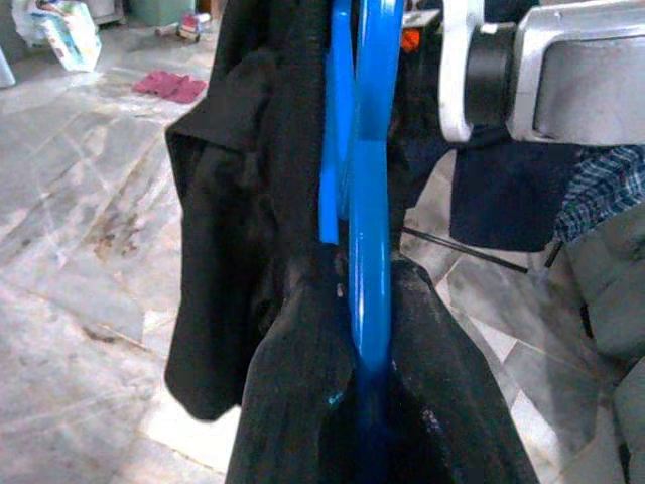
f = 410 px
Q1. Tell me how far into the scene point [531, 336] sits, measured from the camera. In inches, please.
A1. Somewhere near 43.7 in.

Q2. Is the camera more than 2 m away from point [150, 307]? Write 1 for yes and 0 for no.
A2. 0

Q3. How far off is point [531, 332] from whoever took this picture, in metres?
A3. About 1.119 m from the camera.

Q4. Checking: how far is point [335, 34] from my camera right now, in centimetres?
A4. I'd estimate 13.0 cm.

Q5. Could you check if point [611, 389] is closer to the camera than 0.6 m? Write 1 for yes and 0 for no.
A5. 0

